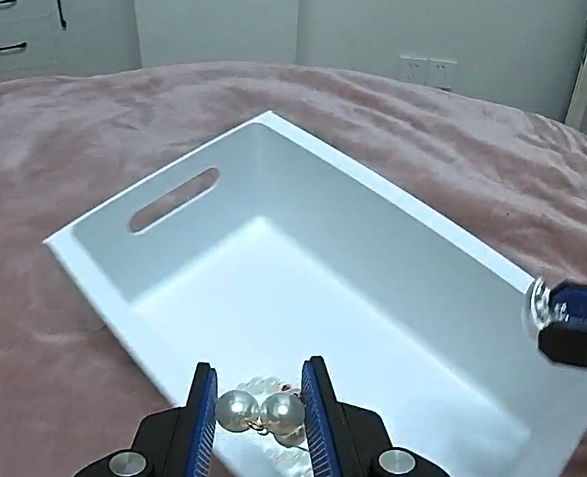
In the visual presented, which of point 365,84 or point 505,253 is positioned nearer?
point 505,253

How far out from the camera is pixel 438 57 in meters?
1.19

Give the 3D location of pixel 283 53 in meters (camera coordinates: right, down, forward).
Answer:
(-0.019, -0.442, 1.062)

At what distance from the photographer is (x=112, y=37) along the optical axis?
1289 millimetres

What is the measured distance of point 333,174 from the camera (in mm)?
303

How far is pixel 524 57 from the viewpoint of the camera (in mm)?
1172

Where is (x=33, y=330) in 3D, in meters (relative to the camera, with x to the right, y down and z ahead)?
(-0.191, 0.067, 0.304)

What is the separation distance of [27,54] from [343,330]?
1.48 m

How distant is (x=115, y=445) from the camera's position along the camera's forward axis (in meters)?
0.26

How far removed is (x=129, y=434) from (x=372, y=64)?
115.0cm

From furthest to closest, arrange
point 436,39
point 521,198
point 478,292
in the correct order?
point 436,39
point 521,198
point 478,292

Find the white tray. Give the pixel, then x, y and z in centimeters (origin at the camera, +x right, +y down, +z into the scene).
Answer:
[409,205], at (6.9, -2.0, 27.4)

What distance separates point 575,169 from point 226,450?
465 millimetres

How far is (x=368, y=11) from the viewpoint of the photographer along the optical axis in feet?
3.57

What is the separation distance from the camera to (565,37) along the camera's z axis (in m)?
1.11

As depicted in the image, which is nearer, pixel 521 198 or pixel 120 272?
pixel 120 272

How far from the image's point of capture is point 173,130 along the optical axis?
0.47m

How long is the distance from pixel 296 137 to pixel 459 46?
1064 millimetres
